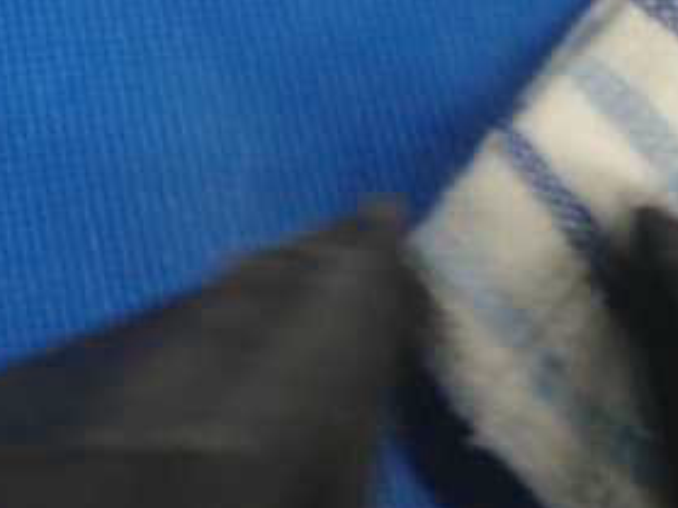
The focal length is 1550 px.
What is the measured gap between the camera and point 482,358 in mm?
172

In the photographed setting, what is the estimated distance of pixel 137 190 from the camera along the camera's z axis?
0.177m

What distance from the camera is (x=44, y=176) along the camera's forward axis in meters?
0.178

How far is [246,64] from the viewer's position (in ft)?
0.592

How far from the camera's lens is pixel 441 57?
179 mm

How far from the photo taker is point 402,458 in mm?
169

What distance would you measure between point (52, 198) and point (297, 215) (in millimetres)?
28

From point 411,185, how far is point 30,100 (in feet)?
0.148

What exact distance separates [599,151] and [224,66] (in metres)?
0.045

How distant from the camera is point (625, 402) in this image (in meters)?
0.173

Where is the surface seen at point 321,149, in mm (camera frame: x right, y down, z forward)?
(-2, -12, 176)

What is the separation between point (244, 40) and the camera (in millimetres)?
181

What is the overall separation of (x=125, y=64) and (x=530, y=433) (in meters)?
0.063

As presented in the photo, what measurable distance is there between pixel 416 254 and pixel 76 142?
0.041m

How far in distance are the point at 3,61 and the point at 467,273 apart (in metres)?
0.059

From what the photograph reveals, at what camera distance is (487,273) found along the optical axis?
17.5 centimetres

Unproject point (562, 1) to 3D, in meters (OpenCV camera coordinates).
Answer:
(0.026, -0.030, 0.179)

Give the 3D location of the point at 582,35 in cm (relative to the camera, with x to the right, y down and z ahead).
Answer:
(2.7, -2.5, 17.2)
